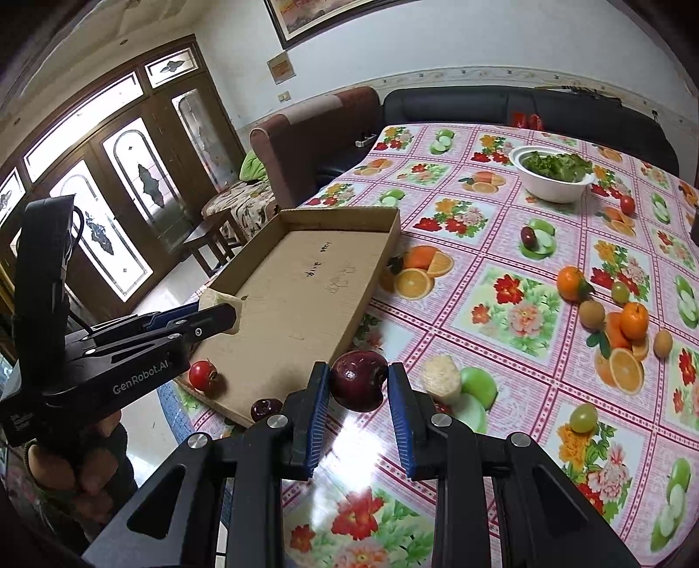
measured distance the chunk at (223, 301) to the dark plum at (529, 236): 324 mm
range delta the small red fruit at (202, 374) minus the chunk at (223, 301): 47 mm
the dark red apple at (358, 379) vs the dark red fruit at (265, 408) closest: The dark red apple
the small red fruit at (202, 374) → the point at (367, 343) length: 168 mm
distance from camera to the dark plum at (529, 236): 266 mm
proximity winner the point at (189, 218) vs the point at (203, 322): The point at (203, 322)
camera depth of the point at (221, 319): 172 mm
